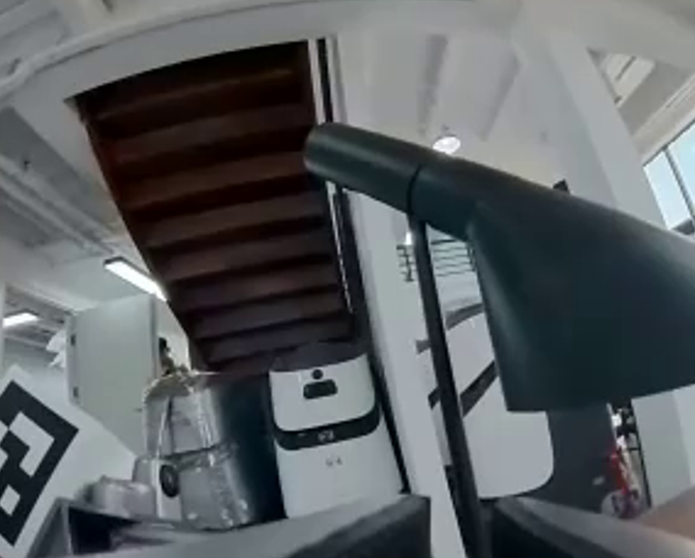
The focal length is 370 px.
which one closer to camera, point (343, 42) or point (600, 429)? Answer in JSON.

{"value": "point (600, 429)"}

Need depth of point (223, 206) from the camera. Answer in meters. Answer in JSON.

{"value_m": 2.43}

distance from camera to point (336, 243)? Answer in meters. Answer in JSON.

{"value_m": 2.53}

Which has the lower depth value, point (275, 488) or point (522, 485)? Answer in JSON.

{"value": "point (522, 485)"}

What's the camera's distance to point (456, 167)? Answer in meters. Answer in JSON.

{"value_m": 0.18}

